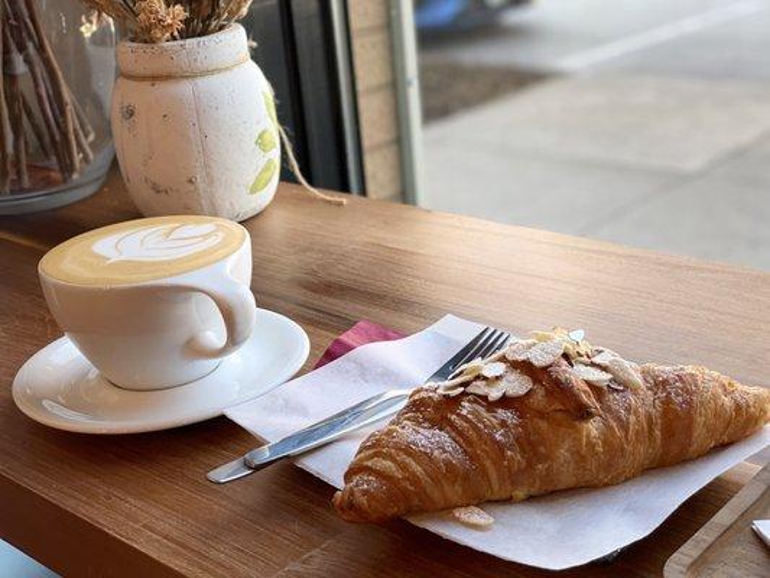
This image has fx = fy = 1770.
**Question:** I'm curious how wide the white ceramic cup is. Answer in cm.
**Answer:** Probably around 9.9 cm.

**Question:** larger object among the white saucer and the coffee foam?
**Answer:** Going with the white saucer.

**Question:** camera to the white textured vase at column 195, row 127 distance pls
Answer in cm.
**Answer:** It's 117.5 cm away.

